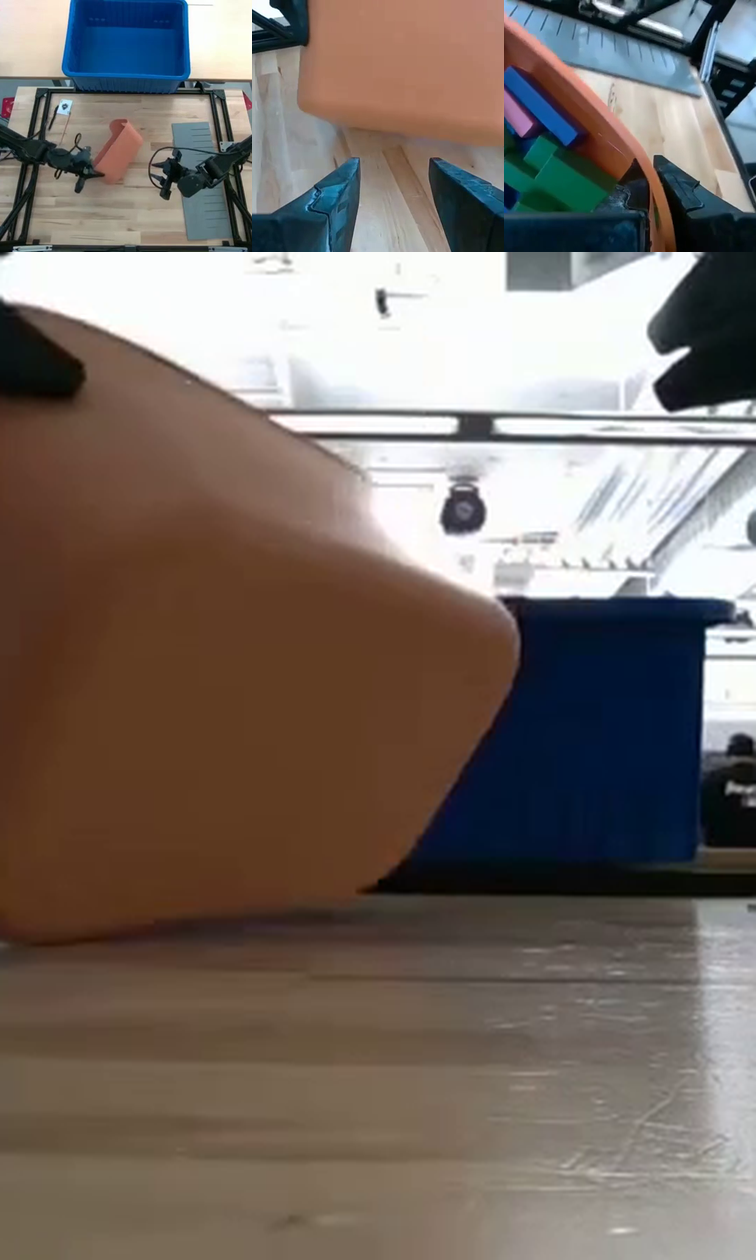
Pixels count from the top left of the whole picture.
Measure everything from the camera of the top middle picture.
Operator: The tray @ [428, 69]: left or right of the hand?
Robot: Right, that's it.
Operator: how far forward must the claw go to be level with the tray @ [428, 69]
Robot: Close to 4.3 inches.
